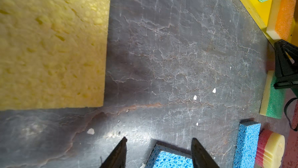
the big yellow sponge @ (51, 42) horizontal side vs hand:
Left
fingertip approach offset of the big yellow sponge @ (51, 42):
2.1 cm
